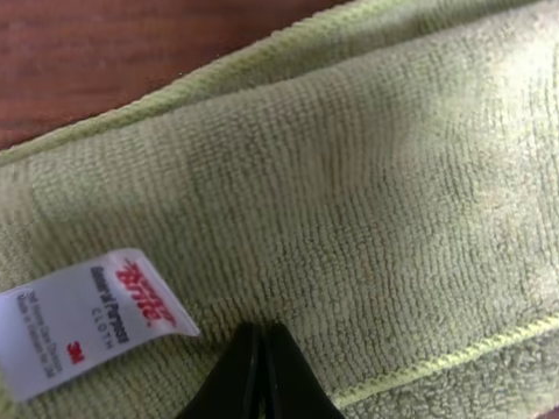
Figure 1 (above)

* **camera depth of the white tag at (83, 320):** 3 inches
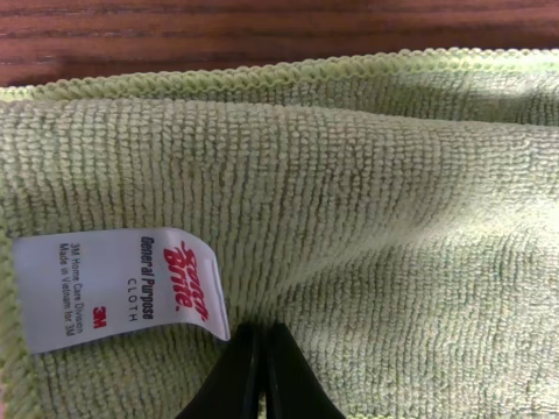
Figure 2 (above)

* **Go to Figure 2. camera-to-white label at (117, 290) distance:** 3 inches
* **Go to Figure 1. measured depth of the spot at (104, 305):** 3 inches
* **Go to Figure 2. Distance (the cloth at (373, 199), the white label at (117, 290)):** 2 inches
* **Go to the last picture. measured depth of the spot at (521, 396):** 4 inches
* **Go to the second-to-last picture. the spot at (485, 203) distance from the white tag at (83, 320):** 4 inches
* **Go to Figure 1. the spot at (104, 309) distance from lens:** 3 inches
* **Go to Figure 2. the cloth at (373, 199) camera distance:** 3 inches
